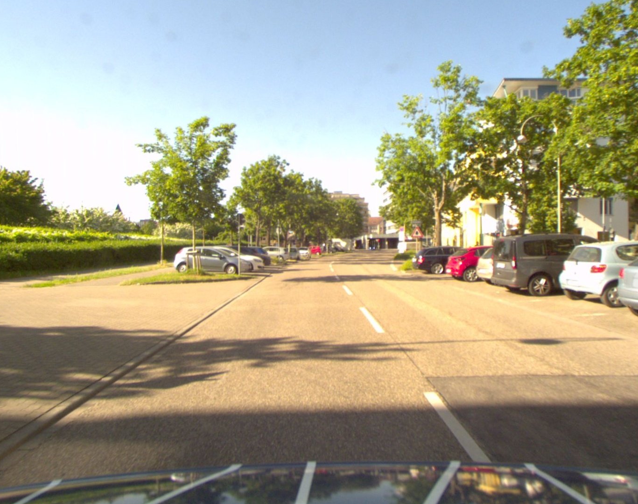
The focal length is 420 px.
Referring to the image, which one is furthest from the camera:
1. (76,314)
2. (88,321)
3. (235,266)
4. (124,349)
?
(235,266)

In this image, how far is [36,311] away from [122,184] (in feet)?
28.2

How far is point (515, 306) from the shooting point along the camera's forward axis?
483 inches

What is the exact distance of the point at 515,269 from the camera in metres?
12.3

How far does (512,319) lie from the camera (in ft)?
33.7

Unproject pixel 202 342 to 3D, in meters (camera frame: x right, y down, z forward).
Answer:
(-2.15, 1.66, 7.79)

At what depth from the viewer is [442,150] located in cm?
2352

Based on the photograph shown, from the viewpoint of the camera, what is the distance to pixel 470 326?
926 centimetres

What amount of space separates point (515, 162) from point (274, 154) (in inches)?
1005

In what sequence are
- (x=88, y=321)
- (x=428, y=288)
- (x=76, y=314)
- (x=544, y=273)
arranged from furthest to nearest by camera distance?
(x=428, y=288)
(x=544, y=273)
(x=76, y=314)
(x=88, y=321)

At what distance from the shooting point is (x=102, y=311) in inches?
421

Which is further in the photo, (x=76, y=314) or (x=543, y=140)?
(x=543, y=140)

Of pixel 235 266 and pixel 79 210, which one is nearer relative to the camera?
pixel 235 266

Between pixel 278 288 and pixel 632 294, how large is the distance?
38.0ft

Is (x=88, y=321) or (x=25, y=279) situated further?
(x=25, y=279)

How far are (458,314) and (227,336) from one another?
6030mm

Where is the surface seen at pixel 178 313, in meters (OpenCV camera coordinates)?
(-3.59, 1.56, 10.78)

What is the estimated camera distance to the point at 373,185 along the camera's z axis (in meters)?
29.2

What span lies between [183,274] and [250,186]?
15.1 metres

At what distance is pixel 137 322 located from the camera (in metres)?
9.35

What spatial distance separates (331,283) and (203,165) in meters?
8.08

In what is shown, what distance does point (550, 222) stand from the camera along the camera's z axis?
40111 millimetres

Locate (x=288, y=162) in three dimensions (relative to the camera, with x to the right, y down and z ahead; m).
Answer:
(-3.23, -9.41, 44.53)
